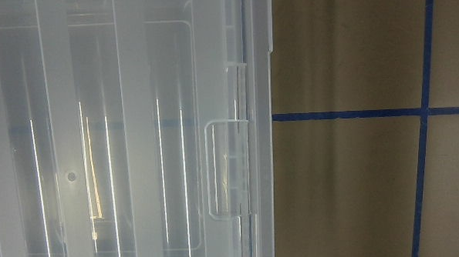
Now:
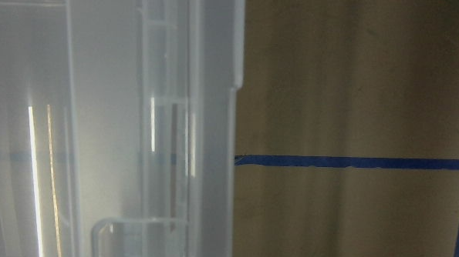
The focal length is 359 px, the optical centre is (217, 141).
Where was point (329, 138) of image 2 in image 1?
[322, 99]
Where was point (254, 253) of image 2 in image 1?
[276, 184]
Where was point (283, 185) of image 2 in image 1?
[293, 134]
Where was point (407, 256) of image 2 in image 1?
[384, 180]
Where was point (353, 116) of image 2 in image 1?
[337, 83]
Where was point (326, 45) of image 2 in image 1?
[315, 36]
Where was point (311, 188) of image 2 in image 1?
[312, 135]
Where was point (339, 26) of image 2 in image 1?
[323, 23]
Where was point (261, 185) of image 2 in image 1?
[277, 135]
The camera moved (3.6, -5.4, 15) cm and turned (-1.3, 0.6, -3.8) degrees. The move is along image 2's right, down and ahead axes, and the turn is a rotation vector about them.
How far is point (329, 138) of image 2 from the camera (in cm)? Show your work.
Same point in image 1: (322, 99)
Lens distortion: small
Without the rotation = (322, 99) rotated by (1.3, -0.6, 3.8) degrees = (321, 98)
Disparity in y = 98 − 138 = -40 px
Pixels from centre = 98 − 141 = -43 px
Depth = (focal length × move down − pixels from centre × move ahead) / disparity = (359 × (-5.4) − (-43) × 15) / (-40) = (-1938.6 − (-645)) / (-40) = -1293.6 / (-40) = 32.3 cm
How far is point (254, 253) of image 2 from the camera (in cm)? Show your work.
Same point in image 1: (276, 184)
Lens distortion: small
Without the rotation = (276, 184) rotated by (1.3, -0.6, 3.8) degrees = (269, 179)
Disparity in y = 179 − 253 = -74 px
Pixels from centre = 179 − 141 = 38 px
Depth = (focal length × move down − pixels from centre × move ahead) / disparity = (359 × (-5.4) − 38 × 15) / (-74) = (-1938.6 − 570) / (-74) = -2508.6 / (-74) = 33.9 cm
